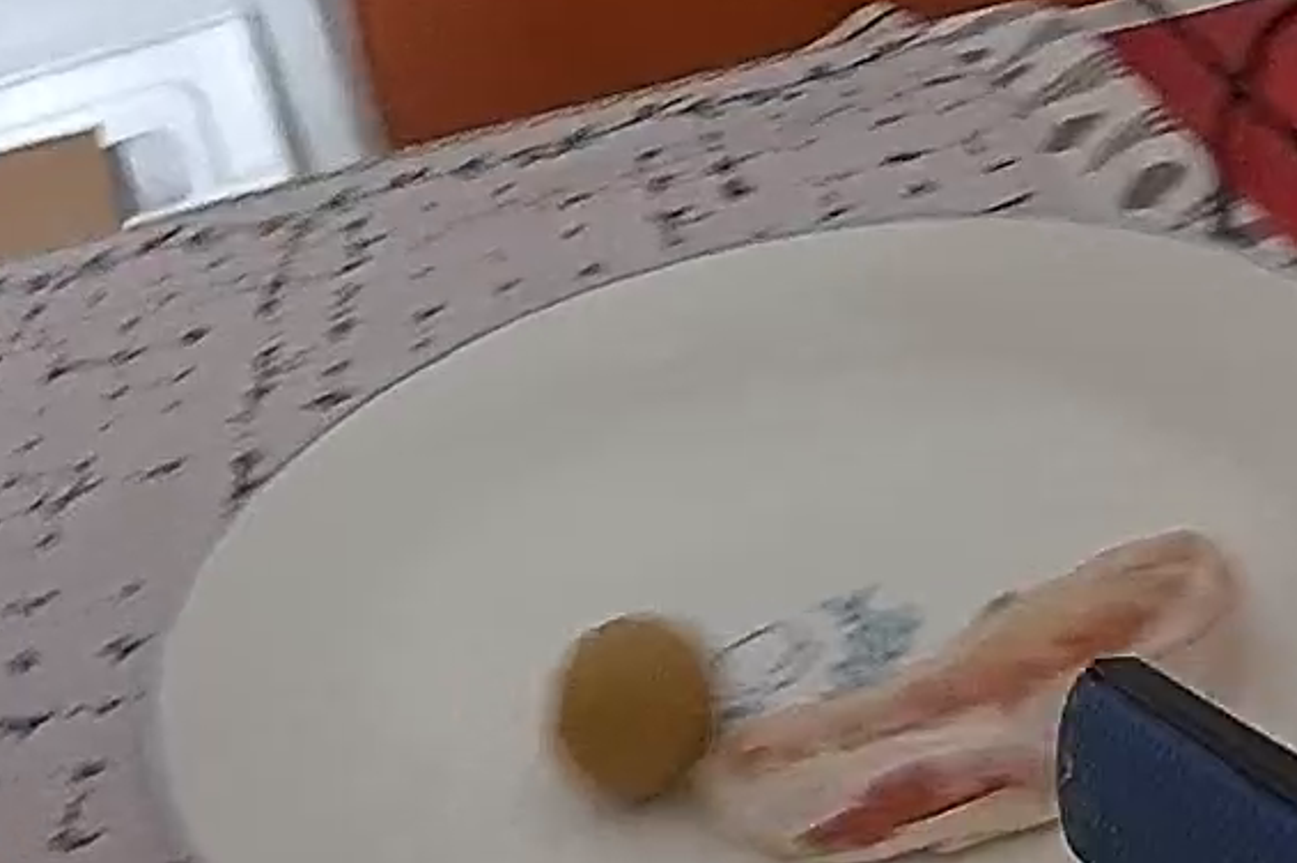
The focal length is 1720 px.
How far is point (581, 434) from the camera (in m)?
0.326
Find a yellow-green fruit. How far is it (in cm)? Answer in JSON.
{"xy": [637, 703], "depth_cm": 24.7}
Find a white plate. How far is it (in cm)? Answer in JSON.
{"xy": [827, 444], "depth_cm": 31.7}
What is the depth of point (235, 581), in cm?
28.4
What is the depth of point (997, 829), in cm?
21.9
